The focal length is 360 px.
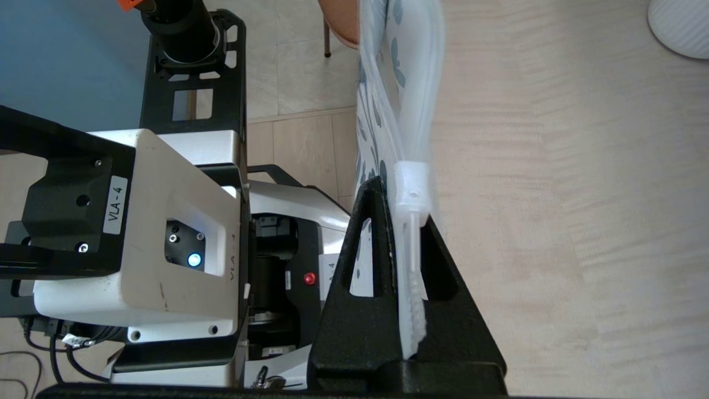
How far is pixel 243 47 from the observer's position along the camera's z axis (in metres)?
0.577

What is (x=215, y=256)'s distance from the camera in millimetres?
434

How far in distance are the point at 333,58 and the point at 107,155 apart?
117.6cm

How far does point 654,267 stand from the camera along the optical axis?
27.1 centimetres

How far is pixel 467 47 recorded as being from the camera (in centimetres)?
35.4

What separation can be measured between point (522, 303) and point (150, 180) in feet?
0.981

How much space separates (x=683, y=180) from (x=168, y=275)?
1.448 feet

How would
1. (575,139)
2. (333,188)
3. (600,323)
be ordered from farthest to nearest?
(333,188) → (575,139) → (600,323)

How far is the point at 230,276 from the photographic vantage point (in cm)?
44.5

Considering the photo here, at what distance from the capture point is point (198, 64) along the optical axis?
538 mm

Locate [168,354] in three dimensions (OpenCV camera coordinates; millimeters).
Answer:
(-214, 175, 402)

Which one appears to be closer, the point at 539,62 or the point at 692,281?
the point at 692,281

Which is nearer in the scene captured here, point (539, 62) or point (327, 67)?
point (539, 62)

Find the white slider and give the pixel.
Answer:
(412, 188)

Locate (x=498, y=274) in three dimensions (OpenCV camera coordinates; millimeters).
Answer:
(110, 56, 273)

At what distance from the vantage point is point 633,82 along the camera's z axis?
0.335m

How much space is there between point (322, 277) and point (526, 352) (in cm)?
61.7

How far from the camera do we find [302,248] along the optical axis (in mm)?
865
